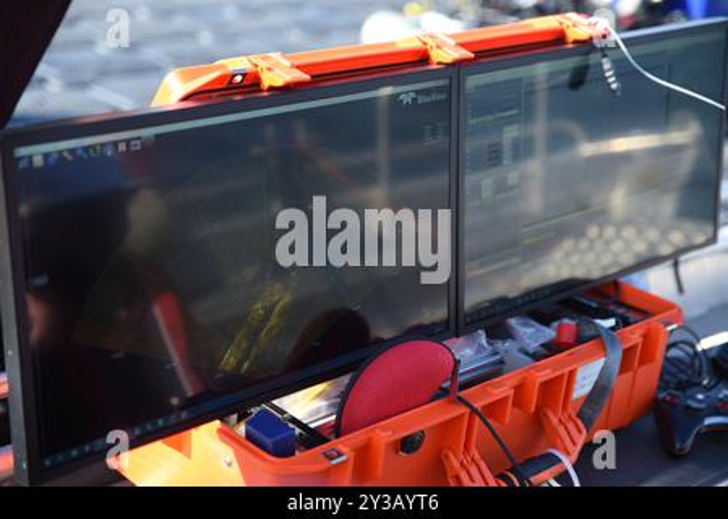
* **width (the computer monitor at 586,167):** 0.50 m
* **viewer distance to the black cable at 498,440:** 2.50 m
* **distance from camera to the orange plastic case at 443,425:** 2.47 m
